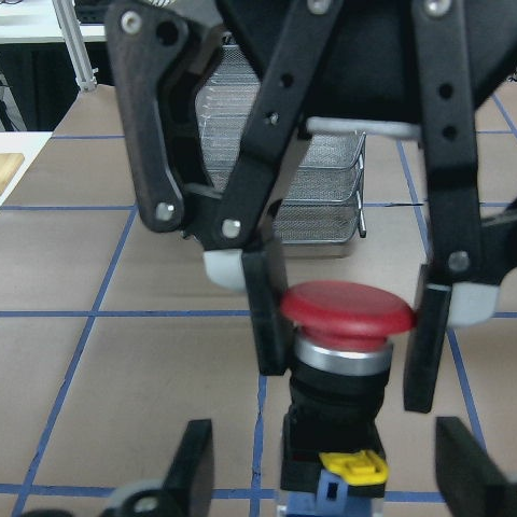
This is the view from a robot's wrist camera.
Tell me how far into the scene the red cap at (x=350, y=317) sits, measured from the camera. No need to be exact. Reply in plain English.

The distance between the lens and the red cap at (x=350, y=317) is 0.14 m.

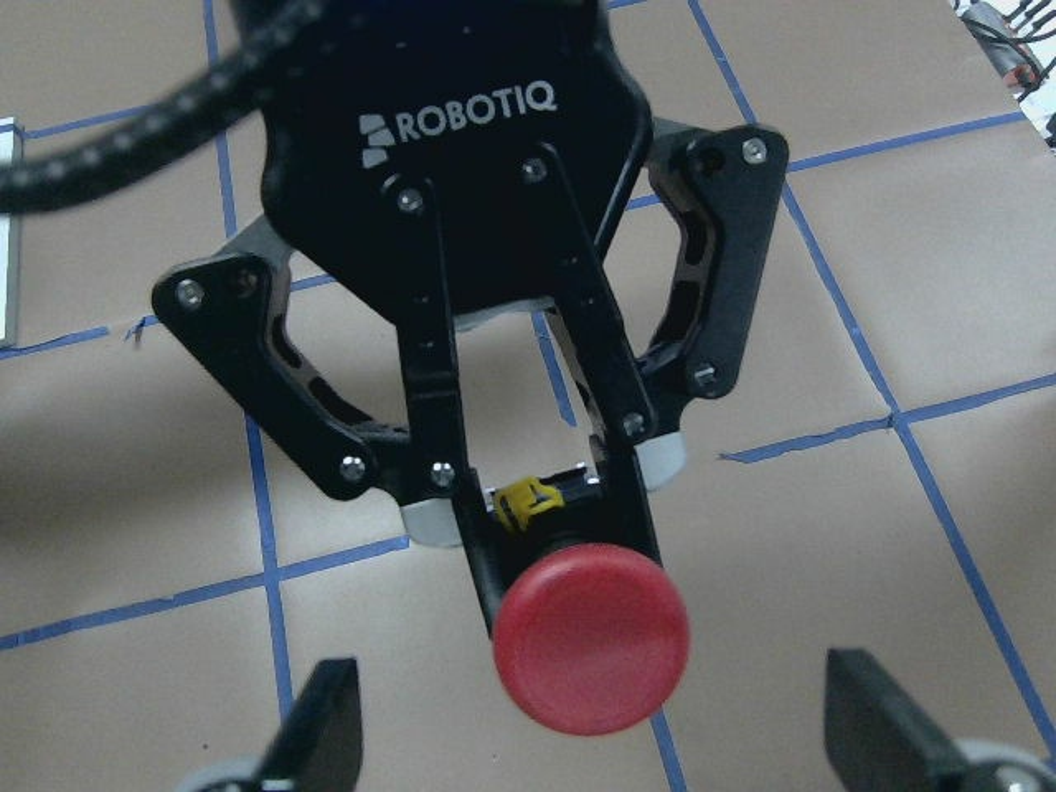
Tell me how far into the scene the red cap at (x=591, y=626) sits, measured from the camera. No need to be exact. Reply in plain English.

The distance between the lens and the red cap at (x=591, y=626) is 0.15 m.

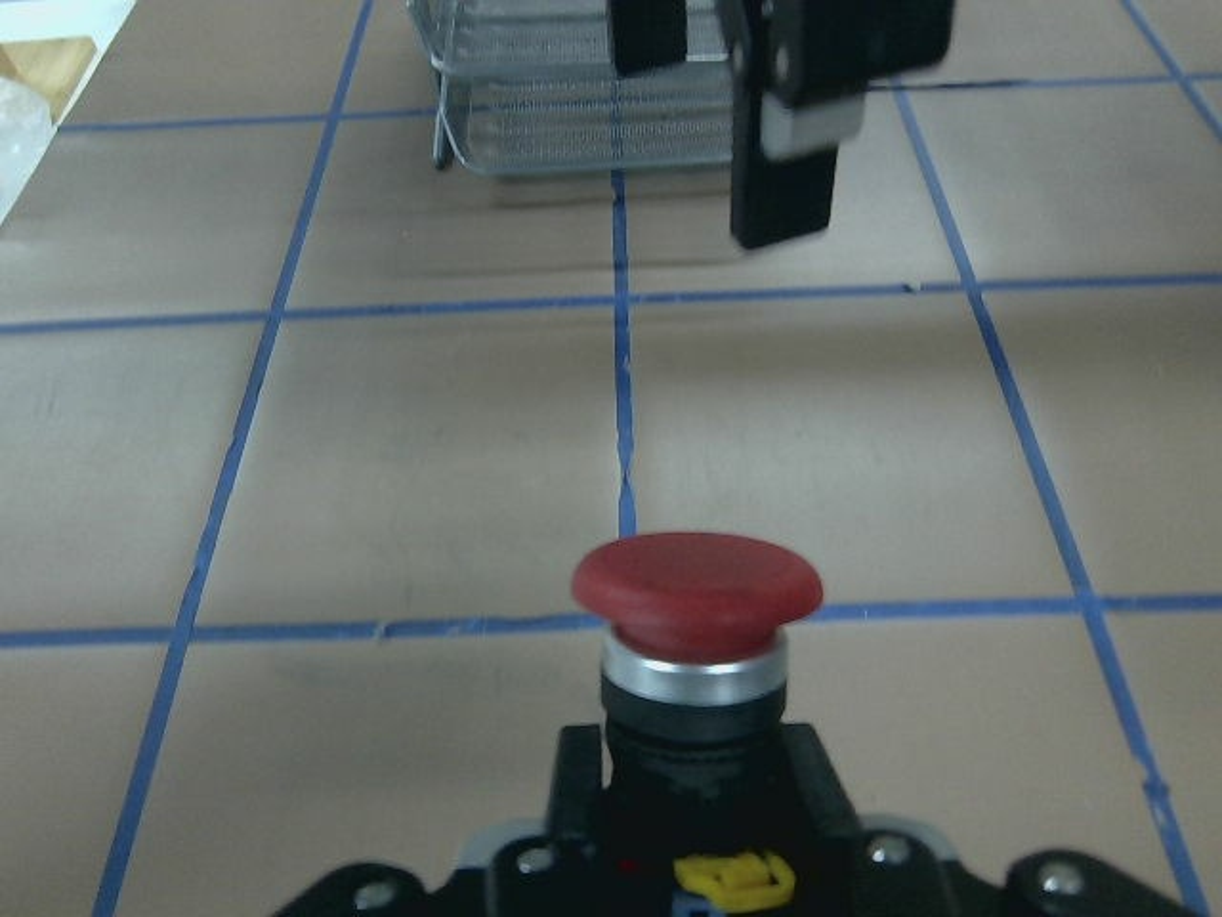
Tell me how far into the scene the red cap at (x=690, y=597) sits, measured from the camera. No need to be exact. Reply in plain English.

The distance between the lens and the red cap at (x=690, y=597) is 0.13 m.

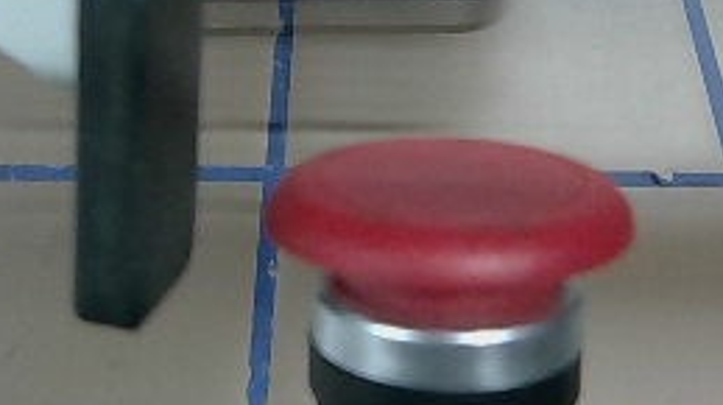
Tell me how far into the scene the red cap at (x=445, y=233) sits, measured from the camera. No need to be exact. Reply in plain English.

The distance between the lens and the red cap at (x=445, y=233) is 0.13 m.

